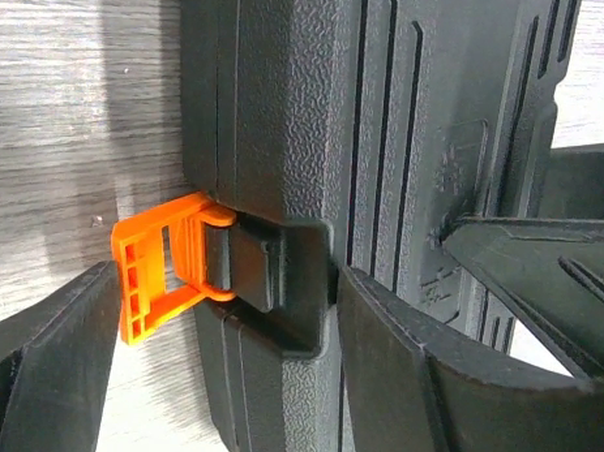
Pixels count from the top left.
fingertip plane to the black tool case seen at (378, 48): 3.1 centimetres
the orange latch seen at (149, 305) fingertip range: 2.5 centimetres
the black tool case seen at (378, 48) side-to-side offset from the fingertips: right 3.8 centimetres
